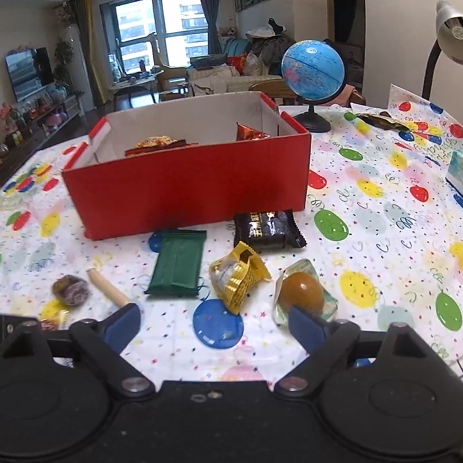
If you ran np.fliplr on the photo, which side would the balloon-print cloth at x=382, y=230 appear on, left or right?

left

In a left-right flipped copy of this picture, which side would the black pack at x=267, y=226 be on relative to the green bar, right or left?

left

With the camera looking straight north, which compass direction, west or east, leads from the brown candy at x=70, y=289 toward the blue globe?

east

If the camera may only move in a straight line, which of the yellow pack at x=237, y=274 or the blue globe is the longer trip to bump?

the blue globe

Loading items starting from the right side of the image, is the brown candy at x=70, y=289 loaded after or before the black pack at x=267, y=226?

after

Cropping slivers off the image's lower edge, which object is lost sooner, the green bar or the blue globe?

the green bar

